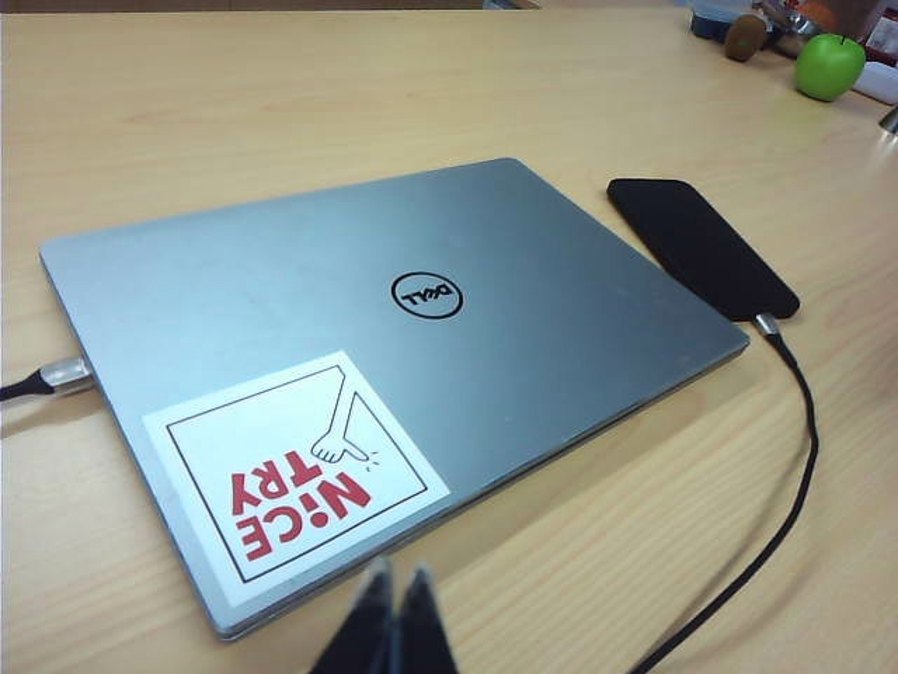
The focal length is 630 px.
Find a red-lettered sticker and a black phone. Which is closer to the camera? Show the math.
Red-lettered sticker: at (291, 464), depth ≈ 25.4 cm
Black phone: at (696, 246), depth ≈ 47.1 cm
Depths: 25.4 < 47.1
Closer to the camera: red-lettered sticker
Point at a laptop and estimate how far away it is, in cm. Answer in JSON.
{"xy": [329, 365], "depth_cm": 29.7}
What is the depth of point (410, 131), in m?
0.54
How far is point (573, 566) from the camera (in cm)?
26.9
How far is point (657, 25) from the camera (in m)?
0.97
